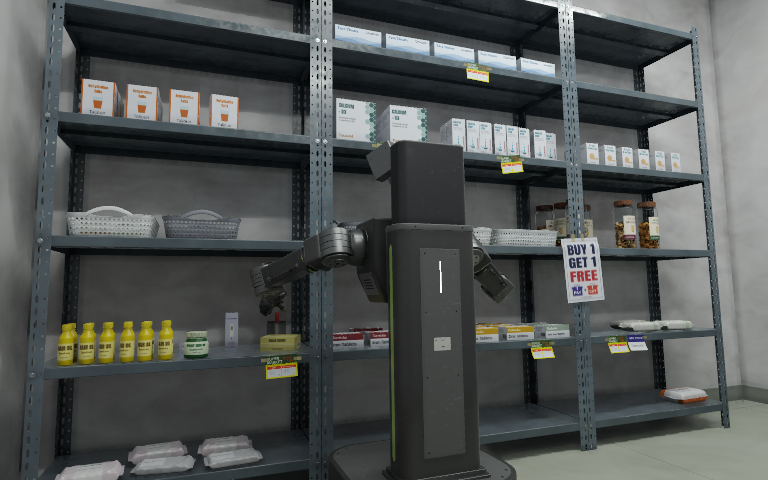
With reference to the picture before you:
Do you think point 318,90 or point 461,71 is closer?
point 318,90

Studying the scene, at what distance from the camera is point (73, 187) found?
6.227 ft

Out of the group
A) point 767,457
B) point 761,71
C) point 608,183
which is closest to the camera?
point 767,457

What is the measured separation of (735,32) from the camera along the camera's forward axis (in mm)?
3166

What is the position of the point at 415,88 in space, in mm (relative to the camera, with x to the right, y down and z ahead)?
(155, -746, 2395)

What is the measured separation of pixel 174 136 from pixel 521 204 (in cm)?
173.8

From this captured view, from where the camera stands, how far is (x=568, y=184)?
2253 millimetres

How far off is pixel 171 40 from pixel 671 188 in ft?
8.788

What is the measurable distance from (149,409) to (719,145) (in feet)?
11.999

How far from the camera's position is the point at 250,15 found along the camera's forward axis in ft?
7.271

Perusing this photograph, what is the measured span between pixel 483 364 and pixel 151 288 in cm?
158.2

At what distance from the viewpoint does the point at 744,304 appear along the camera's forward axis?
10.086 feet

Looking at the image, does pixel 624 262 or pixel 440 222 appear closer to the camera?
pixel 440 222

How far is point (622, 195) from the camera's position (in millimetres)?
2891

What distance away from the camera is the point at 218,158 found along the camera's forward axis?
2.095 meters

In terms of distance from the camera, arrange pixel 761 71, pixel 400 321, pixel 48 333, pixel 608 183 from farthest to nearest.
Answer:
pixel 761 71, pixel 608 183, pixel 48 333, pixel 400 321

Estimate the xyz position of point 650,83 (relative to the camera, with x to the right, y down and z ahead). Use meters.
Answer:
(1.681, -0.987, 3.067)

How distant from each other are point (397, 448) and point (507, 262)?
1.566 metres

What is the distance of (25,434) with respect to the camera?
1.447 m

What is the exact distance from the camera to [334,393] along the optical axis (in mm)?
2177

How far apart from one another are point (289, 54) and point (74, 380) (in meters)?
1.533

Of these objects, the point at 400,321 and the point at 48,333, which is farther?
the point at 48,333

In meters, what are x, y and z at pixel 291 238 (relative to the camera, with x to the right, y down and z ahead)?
(-0.415, -0.007, 2.180)
